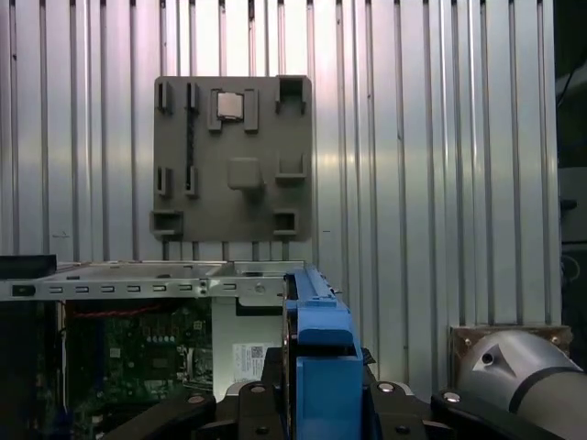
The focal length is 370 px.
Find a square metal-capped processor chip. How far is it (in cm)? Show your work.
Location: (231, 110)
Opposite edges: (230, 93), (230, 119)
Size in pixels = 119 - 93 = 26 px
Physical size ≈ 3.5 cm
Depth = focal length * physical size / size in pixels = 370 * 3.5 / 26 = 49.8 cm
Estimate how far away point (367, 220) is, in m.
0.490
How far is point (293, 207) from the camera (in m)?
0.481
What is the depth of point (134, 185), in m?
0.485
